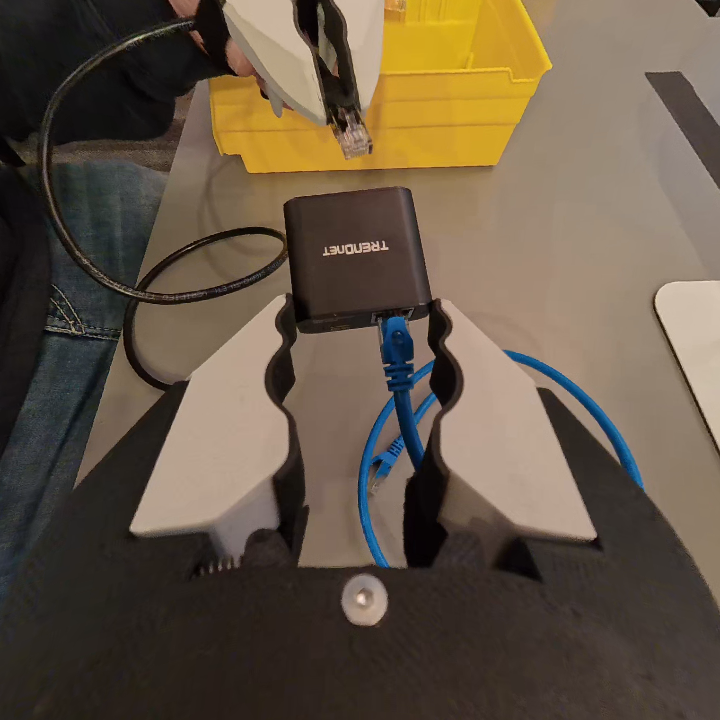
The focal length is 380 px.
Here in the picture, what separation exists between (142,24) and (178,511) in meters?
0.301

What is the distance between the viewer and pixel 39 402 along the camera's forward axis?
302 mm

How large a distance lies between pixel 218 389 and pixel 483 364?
6.6 centimetres

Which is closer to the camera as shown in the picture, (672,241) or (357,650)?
(357,650)

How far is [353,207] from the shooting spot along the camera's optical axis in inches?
5.72

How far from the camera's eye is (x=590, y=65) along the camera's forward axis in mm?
475

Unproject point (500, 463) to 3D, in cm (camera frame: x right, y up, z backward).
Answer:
(2.7, -1.9, -7.4)

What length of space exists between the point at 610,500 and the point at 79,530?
8.9 centimetres

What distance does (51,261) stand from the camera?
335 millimetres

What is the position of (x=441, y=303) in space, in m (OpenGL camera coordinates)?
(0.027, 0.020, -0.127)

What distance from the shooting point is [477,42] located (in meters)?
0.426

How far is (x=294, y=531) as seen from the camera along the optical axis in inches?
9.91

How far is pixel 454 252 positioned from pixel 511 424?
0.973ft

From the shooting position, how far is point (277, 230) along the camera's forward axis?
0.360 metres

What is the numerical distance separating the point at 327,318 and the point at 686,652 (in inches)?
4.56

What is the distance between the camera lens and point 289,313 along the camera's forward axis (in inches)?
4.78

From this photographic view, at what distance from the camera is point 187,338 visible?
12.37 inches

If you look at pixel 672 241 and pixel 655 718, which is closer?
pixel 655 718

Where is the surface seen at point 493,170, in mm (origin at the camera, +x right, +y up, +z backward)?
(143, 206, -394)

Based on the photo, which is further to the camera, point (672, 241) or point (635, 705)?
point (672, 241)

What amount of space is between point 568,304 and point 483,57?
0.312 meters
